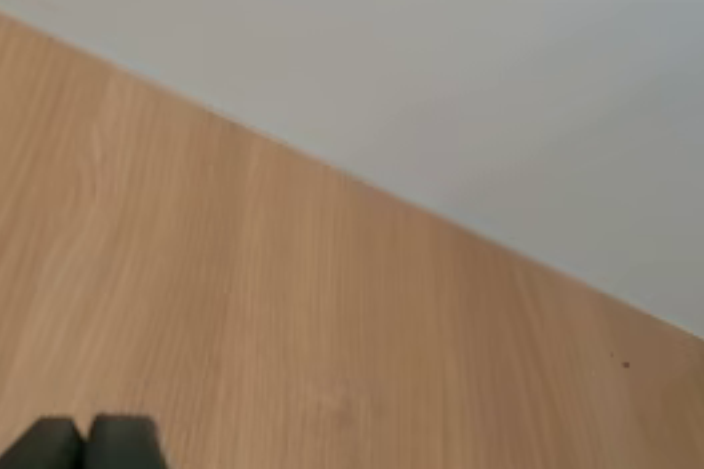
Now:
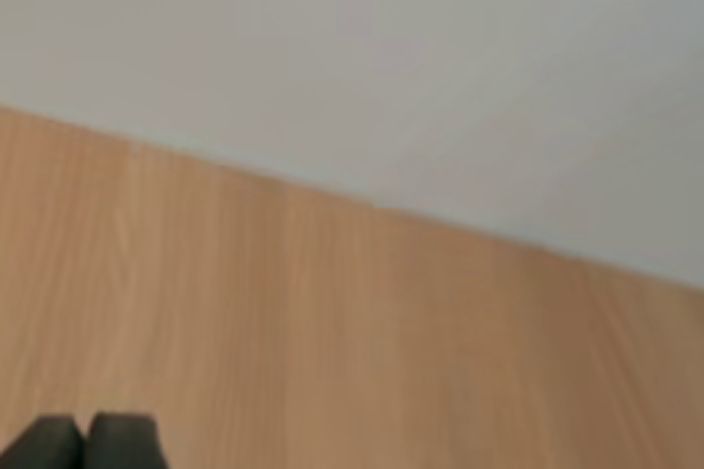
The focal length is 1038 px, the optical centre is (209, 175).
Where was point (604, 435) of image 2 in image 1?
[506, 403]
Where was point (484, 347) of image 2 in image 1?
[410, 309]
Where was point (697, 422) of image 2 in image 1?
[590, 408]
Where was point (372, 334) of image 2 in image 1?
[311, 278]
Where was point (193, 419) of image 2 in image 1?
[140, 321]
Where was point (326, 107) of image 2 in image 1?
[302, 65]
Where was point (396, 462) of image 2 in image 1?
[318, 391]
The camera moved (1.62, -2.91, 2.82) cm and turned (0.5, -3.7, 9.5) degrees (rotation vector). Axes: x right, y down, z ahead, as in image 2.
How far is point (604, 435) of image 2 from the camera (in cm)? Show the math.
In image 1: (506, 403)
Lens distortion: small
Corrected for the turn = (506, 403) rotated by (-0.5, 3.7, -9.5) degrees = (616, 359)
Shift in y = 359 - 435 = -76 px
Pixels from centre = 359 - 175 = 184 px
Depth = (focal length * move down - pixels from centre * move ahead) / shift = (1038 * (-2.91) - 184 * 2.82) / (-76) = (-3020.58 - 518.88) / (-76) = -3539.46 / (-76) = 46.6 cm
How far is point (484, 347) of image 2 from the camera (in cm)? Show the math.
In image 1: (410, 309)
Lens distortion: small
Corrected for the turn = (410, 309) rotated by (-0.5, 3.7, -9.5) degrees = (501, 279)
Shift in y = 279 - 347 = -68 px
Pixels from centre = 279 - 175 = 104 px
Depth = (focal length * move down - pixels from centre * move ahead) / shift = (1038 * (-2.91) - 104 * 2.82) / (-68) = (-3020.58 - 293.28) / (-68) = -3313.86 / (-68) = 48.7 cm
